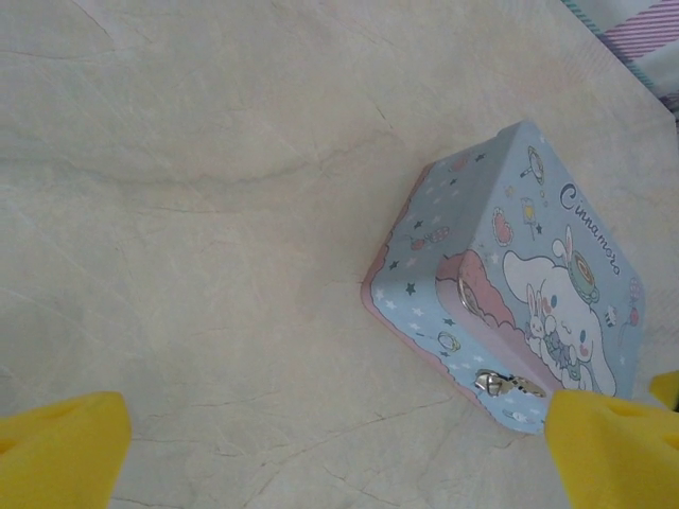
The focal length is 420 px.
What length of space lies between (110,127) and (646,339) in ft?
1.84

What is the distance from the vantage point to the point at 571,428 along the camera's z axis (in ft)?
0.28

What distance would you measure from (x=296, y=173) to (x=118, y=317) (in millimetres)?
117

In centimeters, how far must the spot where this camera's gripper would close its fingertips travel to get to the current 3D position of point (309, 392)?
13.1

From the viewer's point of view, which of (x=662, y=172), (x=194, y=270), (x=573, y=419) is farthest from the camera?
(x=662, y=172)

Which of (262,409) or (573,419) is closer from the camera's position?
(573,419)

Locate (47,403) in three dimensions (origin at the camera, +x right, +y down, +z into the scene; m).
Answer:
(-0.107, 0.055, 0.155)

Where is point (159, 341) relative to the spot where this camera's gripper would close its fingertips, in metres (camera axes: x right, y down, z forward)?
(-0.076, 0.002, 0.087)

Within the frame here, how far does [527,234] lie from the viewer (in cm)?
22.0

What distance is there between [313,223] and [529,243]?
117 millimetres

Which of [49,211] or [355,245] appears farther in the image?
[355,245]

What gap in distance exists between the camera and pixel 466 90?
0.34m

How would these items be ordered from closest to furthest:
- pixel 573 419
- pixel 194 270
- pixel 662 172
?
pixel 573 419, pixel 194 270, pixel 662 172

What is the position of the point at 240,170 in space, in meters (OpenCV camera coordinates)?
(-0.048, -0.044, 0.214)

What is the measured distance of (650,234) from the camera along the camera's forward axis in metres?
0.52

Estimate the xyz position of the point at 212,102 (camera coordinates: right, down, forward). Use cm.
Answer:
(-6.1, -7.8, 21.0)

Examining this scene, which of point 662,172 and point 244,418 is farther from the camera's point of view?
point 662,172

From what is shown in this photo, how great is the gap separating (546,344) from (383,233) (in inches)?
4.36

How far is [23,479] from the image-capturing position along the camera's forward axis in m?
0.06

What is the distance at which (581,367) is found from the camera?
0.23 m

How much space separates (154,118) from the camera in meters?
0.19

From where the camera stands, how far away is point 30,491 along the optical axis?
2.56 inches

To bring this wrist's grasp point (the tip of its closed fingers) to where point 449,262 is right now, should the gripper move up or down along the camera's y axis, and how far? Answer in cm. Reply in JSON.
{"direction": "up", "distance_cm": 3.2}

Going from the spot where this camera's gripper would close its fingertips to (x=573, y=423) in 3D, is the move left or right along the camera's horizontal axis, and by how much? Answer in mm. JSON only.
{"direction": "right", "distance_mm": 48}

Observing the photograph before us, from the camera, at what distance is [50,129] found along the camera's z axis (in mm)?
168

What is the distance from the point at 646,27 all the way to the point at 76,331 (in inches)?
28.37

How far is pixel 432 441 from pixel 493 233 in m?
0.14
